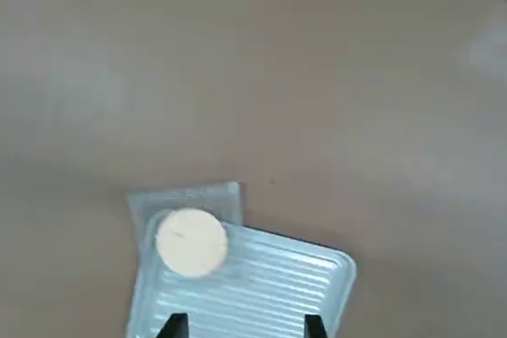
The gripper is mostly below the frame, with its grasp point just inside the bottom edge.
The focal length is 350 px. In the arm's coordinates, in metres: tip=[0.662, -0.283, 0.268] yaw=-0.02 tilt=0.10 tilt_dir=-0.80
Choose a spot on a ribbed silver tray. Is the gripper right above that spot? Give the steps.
Ribbed silver tray: at (247, 310)
Going straight down, the gripper lands at: (245, 215)
Gap right in the image ≈ 0.001 m
Gap up in the image ≈ -0.125 m
Image right, in the arm's axes = (cos(yaw), sin(yaw)) = (cos(-0.02), sin(-0.02)) = (1.000, -0.020)
Image up, in the arm's axes = (-sin(yaw), cos(yaw)) = (0.020, 1.000)
Move = gap right × image right + gap up × image up = 0.001 × (1.000, -0.020) + (-0.125) × (0.020, 1.000) = (-0.002, -0.125) m
Goal = tip + move = (0.662, -0.283) + (-0.002, -0.125) = (0.660, -0.408) m
Distance to move = √((-0.002)² + (-0.125)²) = 0.125 m
Lined up (within 0.02 m)? 0.125 ≥ 0.02, so no
